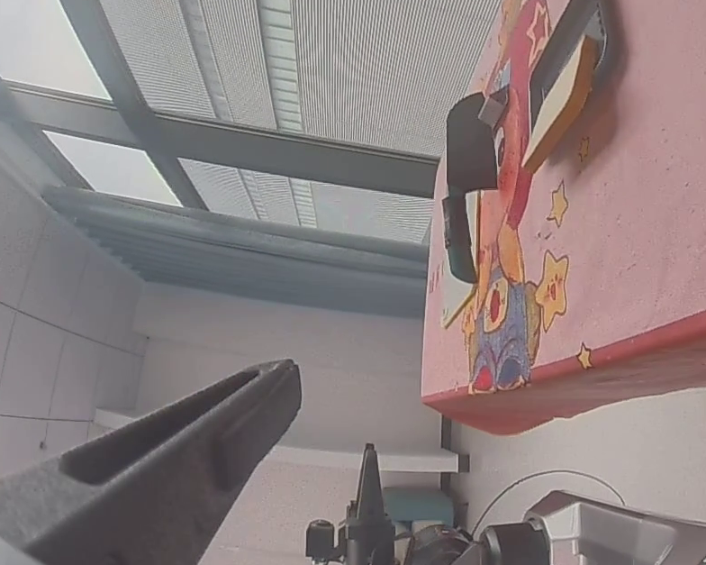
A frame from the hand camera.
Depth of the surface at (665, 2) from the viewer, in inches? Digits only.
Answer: 7
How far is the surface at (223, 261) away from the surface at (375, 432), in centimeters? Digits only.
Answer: 182
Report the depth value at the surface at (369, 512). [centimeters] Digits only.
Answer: 51
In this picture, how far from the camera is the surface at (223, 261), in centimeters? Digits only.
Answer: 299
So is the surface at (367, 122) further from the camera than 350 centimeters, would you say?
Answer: no
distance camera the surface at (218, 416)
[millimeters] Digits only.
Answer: 90
